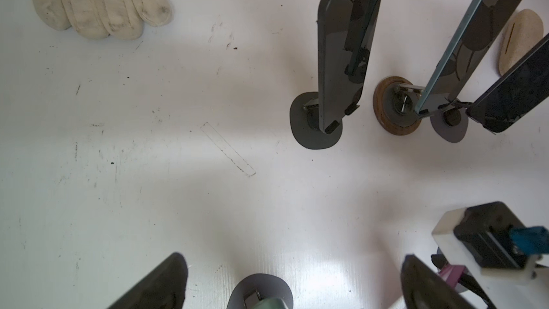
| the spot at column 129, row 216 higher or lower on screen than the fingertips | higher |
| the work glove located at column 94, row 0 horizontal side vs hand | left |
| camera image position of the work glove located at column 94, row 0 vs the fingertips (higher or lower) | higher |
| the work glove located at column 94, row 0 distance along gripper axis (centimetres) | 23.7 |
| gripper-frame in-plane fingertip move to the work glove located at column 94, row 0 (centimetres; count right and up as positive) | (-23.4, 11.4) |
